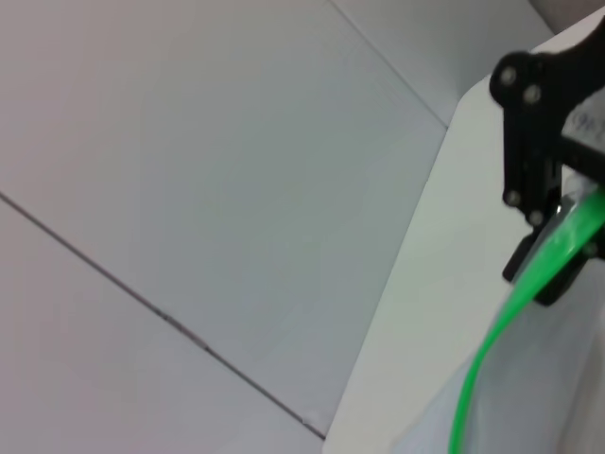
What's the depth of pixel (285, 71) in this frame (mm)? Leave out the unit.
507

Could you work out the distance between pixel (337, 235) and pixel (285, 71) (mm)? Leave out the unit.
152

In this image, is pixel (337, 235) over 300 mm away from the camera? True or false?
True.

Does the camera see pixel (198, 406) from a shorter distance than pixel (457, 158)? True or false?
True.

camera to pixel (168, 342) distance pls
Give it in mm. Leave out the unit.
415

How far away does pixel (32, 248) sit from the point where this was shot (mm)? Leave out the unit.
380

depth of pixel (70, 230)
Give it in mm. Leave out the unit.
395

